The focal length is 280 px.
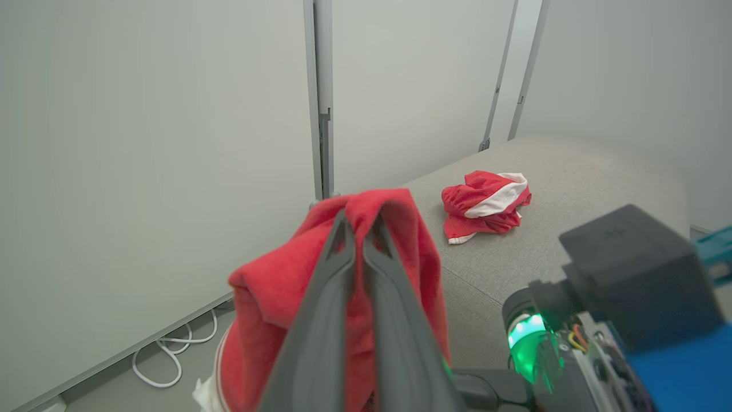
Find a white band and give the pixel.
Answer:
[486,203]

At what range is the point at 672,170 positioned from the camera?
848 mm

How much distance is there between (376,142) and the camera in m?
0.925

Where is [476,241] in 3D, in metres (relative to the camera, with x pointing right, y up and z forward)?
(0.187, -0.075, 0.470)

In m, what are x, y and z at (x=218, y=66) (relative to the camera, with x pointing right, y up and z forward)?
(-0.281, 0.251, 0.527)

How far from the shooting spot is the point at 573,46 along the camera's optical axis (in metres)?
1.121

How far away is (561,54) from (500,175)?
104.5 centimetres

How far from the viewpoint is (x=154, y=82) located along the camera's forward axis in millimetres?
466

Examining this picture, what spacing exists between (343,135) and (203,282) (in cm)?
52.6

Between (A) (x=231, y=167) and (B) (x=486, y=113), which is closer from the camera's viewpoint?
(A) (x=231, y=167)

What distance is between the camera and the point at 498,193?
17.20 inches

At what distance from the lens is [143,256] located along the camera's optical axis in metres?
0.546

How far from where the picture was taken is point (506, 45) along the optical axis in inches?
50.82

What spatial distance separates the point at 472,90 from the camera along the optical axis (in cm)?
122.1

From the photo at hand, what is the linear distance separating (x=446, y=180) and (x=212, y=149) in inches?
20.90

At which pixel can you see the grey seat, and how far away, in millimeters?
[577,172], 728 millimeters

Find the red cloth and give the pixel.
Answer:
[269, 297]

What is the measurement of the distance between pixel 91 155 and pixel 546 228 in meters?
0.781

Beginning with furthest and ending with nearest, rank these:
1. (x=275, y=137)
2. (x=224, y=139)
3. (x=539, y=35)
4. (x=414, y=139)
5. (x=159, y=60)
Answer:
(x=539, y=35)
(x=414, y=139)
(x=275, y=137)
(x=224, y=139)
(x=159, y=60)

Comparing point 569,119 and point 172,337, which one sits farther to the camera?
point 569,119
